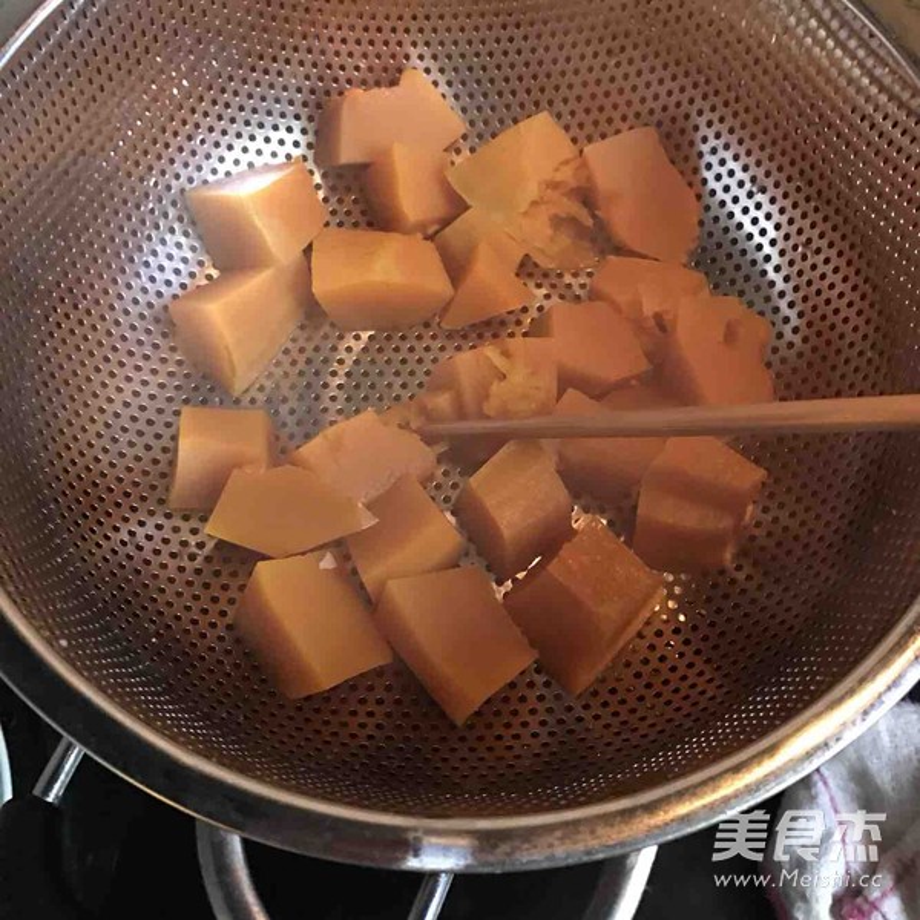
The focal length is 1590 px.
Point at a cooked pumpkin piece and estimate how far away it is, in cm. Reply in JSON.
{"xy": [584, 604], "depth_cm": 38.8}
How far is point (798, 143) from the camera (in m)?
0.432
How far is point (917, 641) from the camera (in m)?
0.347
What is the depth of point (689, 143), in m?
0.449
